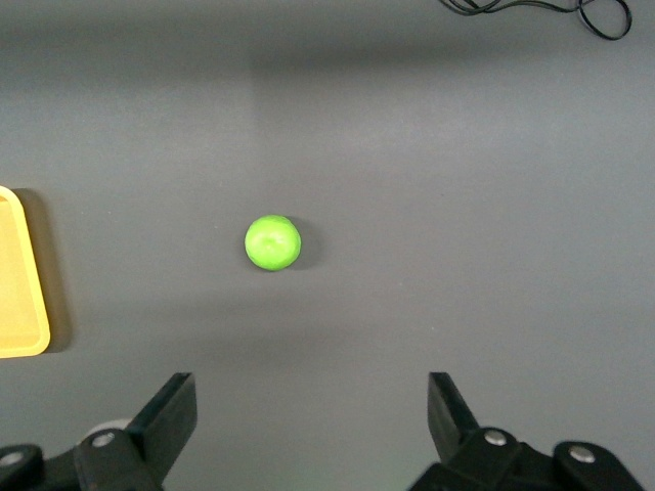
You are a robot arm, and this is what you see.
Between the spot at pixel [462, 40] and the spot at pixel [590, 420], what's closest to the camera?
the spot at pixel [462, 40]

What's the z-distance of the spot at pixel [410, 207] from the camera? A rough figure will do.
0.58 meters

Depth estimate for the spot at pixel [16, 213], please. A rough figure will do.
0.58 meters

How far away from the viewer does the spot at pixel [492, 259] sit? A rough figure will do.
0.59 meters

